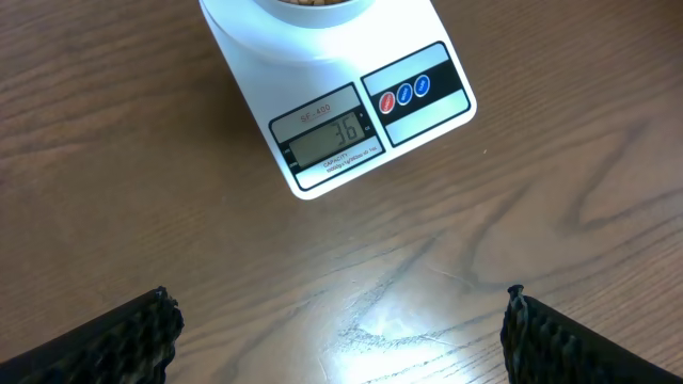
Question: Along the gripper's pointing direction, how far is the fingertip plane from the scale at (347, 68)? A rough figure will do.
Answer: Something like 19 centimeters.

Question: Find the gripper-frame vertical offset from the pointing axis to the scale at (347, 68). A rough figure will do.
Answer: Shift 4 centimeters up.

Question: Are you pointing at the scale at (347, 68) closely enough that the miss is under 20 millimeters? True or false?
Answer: False.

